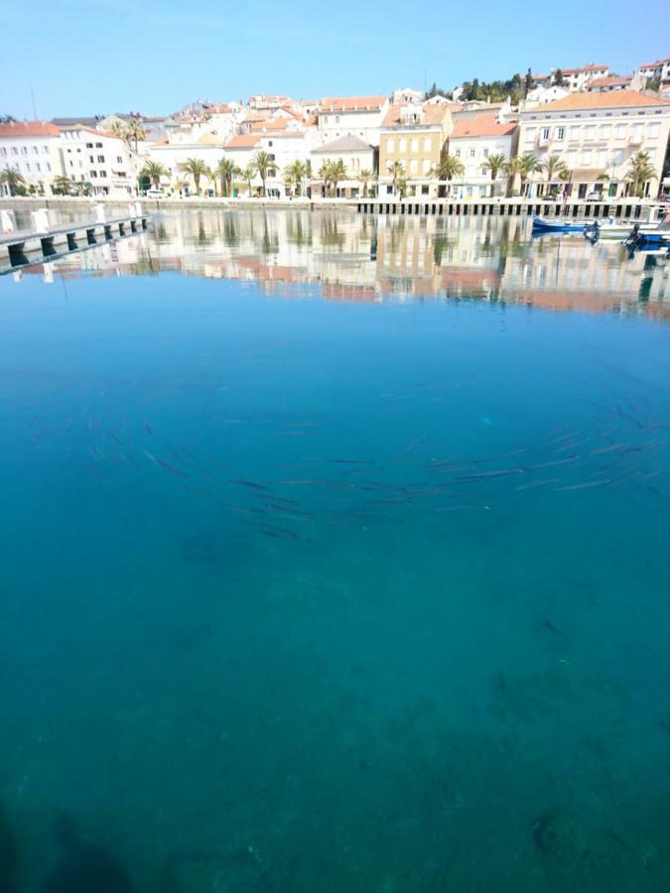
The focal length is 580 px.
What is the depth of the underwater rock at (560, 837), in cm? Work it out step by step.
Edges: (532, 838), (588, 838)
Real span: about 32.1 cm
Span in pixels = 588 - 532 = 56 px
Distance from the camera = focal length * real span / span in pixels = 580 * 32.1 / 56 = 332.5 cm
